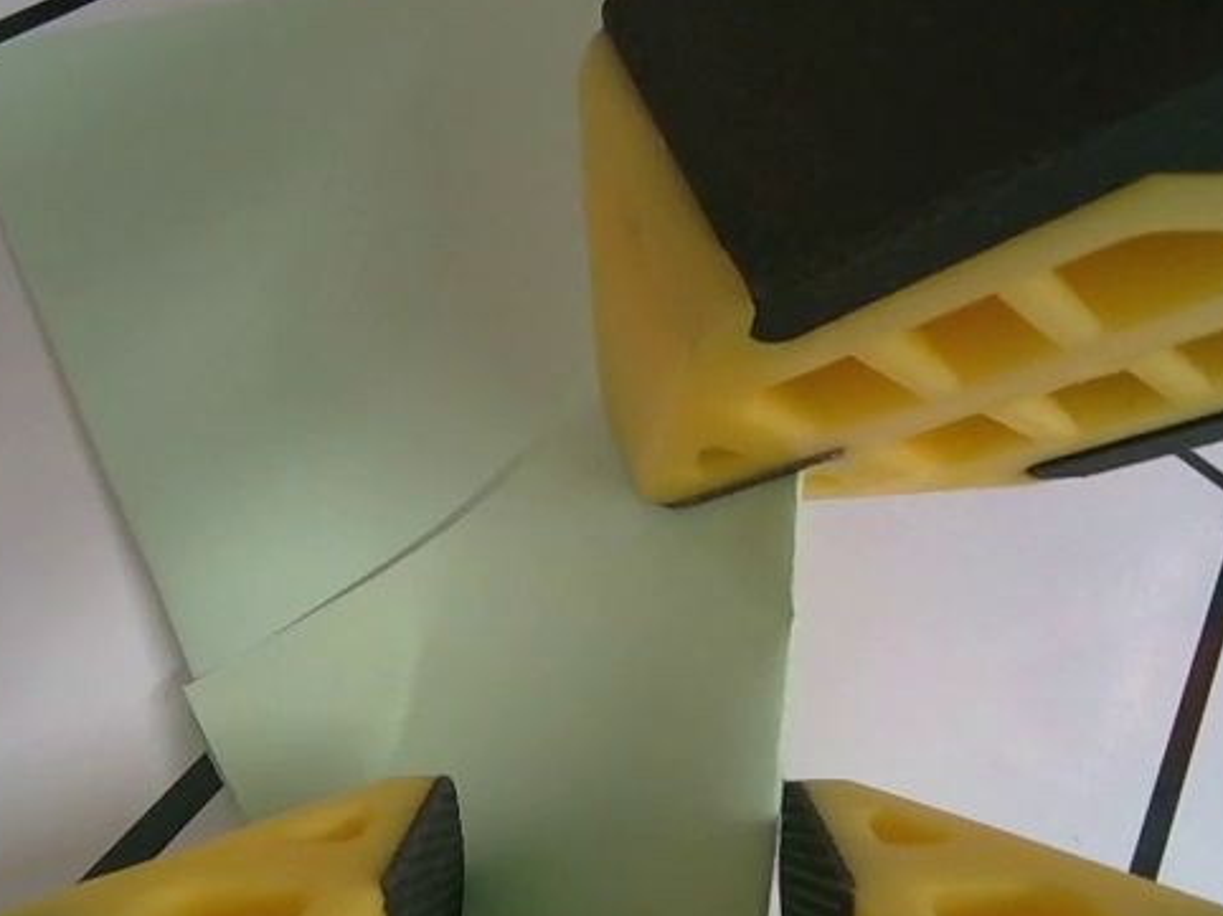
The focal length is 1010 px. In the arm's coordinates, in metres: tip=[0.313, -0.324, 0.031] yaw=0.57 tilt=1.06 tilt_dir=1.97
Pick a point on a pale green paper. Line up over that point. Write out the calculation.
Pale green paper: at (597, 630)
Spot straight below the gripper: (602, 840)
Error right in the picture ≈ -0.001 m
Error up in the picture ≈ 0.022 m
Picture right, in the arm's axes = (cos(yaw), sin(yaw)) = (cos(0.57), sin(0.57)) = (0.842, 0.540)
Picture up, in the arm's axes = (-sin(yaw), cos(yaw)) = (-0.540, 0.842)
Move = error right × picture right + error up × picture up = -0.001 × (0.842, 0.540) + 0.022 × (-0.540, 0.842) = (-0.013, 0.018) m
Target = tip + move = (0.313, -0.324) + (-0.013, 0.018) = (0.300, -0.306) m
Distance to move = √((-0.013)² + 0.018²) = 0.022 m
Lined up to begin with (within 0.02 m)? 0.022 ≥ 0.02, so no
